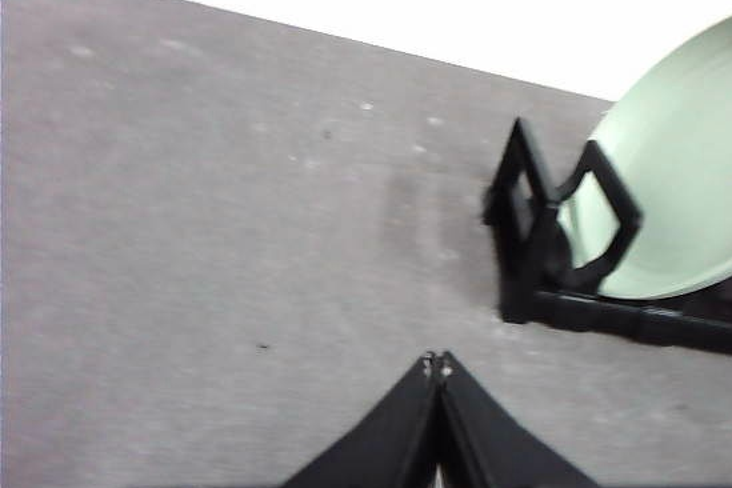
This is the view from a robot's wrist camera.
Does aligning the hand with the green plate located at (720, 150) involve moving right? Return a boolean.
true
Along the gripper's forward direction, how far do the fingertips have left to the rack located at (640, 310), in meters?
0.202 meters
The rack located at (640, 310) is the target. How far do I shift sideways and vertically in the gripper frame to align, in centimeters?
11.8 centimeters right, 8.4 centimeters down
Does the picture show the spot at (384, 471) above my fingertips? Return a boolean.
false
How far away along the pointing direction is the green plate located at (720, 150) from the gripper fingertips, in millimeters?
242 millimeters
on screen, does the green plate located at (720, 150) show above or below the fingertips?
above
